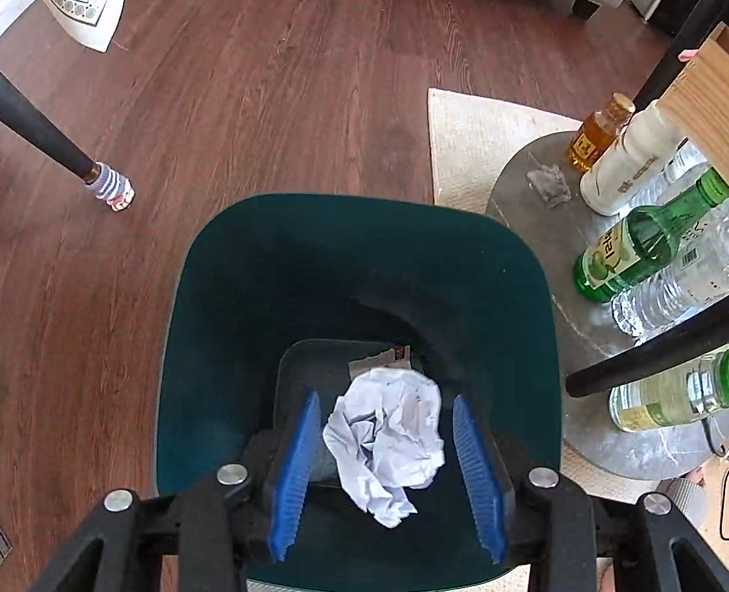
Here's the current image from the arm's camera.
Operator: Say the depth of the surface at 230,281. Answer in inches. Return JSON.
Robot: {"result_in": 10.8}
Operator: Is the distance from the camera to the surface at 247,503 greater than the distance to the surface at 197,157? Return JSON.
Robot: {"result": false}
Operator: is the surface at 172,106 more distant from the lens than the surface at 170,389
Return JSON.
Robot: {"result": true}
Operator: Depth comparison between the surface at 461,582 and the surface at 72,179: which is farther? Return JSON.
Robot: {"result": "surface at 72,179"}
